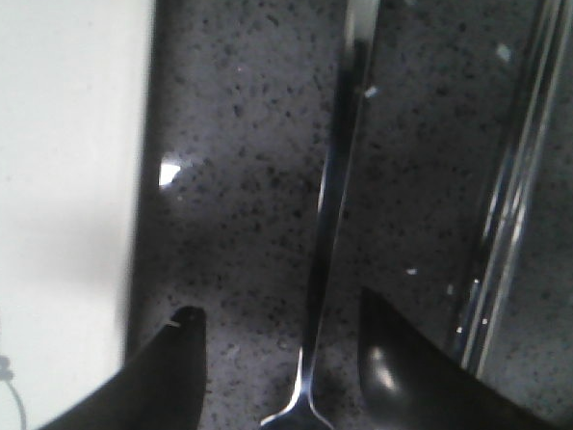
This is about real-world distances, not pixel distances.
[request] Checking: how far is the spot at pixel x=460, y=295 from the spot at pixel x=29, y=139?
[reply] approx. 0.134 meters
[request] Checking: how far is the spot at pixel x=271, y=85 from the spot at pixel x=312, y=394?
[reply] approx. 0.099 meters
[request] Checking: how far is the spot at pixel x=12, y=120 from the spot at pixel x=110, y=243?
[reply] approx. 0.041 meters
